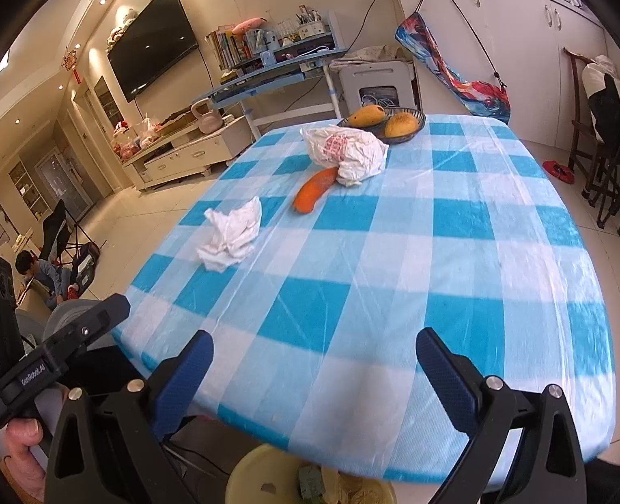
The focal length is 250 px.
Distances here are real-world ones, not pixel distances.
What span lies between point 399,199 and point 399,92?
111.0 centimetres

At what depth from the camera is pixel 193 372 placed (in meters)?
0.082

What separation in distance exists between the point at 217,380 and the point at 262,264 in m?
0.107

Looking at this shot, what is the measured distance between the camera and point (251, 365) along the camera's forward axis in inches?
5.90

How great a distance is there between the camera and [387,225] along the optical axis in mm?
208

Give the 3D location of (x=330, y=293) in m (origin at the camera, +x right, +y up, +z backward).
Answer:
(0.015, -0.029, -0.174)

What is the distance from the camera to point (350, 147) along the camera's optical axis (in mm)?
252

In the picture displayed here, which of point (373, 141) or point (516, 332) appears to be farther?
point (373, 141)

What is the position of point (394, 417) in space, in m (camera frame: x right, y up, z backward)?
(0.044, -0.085, -0.103)

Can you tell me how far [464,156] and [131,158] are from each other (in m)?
2.655

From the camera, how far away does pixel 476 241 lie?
0.538 feet

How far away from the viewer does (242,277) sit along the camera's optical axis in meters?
0.213

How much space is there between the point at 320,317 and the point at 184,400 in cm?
10.7

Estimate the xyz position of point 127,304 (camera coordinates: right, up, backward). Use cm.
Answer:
(-12.1, -3.3, -13.0)

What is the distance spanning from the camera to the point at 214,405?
13.4 centimetres

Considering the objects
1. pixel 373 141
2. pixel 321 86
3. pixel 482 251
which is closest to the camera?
pixel 482 251

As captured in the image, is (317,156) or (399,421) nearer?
(399,421)

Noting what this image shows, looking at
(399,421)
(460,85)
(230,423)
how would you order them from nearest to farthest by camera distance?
(399,421) → (230,423) → (460,85)

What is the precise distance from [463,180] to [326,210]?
15.1 centimetres

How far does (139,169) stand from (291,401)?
2684 mm

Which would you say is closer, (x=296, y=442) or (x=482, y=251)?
(x=296, y=442)

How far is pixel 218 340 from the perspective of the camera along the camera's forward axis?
0.560 feet

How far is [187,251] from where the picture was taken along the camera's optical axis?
271 millimetres
